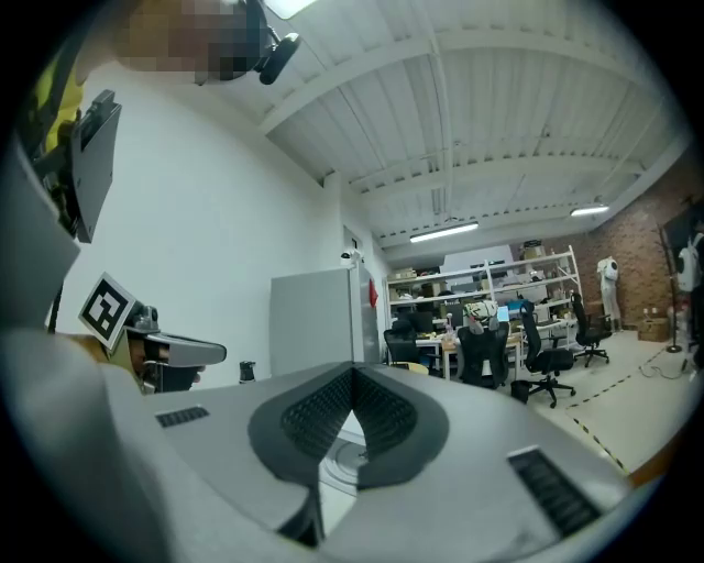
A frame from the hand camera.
For this image, determine the depth of the spot at 494,359. Report lengths in feet.
4.2

how much further is the spot at 443,205 than the spot at 483,371 from the cam
Report lengths in feet.
3.9

The spot at 240,159 further away than the spot at 416,232? Yes or no?
No

